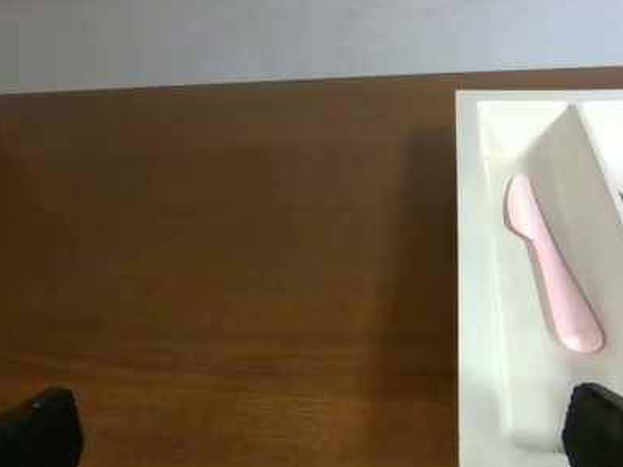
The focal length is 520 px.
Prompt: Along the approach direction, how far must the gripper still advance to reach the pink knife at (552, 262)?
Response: approx. 224 mm

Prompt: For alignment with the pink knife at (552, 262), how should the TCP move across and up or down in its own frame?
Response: 148 mm to the right, then 95 mm down

